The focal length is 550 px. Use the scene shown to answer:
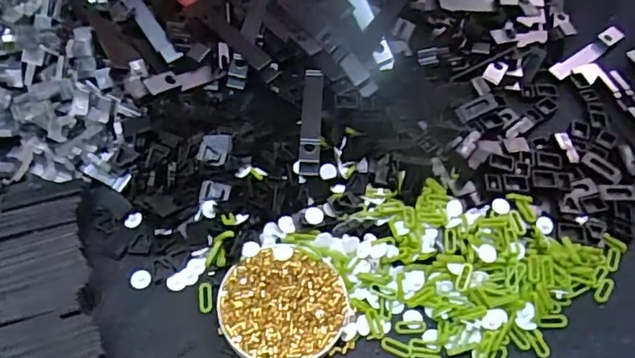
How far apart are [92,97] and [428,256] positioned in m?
0.256

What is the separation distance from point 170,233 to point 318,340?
0.399ft

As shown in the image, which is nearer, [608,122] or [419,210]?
[419,210]

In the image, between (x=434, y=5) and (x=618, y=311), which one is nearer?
(x=618, y=311)

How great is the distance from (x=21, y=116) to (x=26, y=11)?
90 millimetres

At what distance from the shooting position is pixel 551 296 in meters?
0.348

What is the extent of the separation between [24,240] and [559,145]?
37.0 centimetres

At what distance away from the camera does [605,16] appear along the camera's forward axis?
53.5 cm

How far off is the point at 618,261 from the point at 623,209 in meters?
0.041

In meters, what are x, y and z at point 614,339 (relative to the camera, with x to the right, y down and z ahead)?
(0.184, 0.099, 0.342)

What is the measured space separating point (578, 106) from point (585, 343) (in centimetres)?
20.3

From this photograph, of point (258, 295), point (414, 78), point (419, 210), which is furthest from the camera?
point (414, 78)

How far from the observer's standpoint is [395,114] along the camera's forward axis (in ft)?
1.346

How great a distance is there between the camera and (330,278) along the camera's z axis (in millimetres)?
340

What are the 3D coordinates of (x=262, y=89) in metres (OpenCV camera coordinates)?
(-0.044, -0.071, 0.438)

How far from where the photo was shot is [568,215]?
1.255 ft

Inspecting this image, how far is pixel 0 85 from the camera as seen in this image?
0.404m

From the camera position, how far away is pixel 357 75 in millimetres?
435

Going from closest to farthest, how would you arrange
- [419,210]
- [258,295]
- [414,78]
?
1. [258,295]
2. [419,210]
3. [414,78]

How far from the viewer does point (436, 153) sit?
0.399m

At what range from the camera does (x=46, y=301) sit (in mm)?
311

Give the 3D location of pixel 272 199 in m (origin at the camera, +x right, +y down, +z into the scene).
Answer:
(-0.029, 0.014, 0.362)
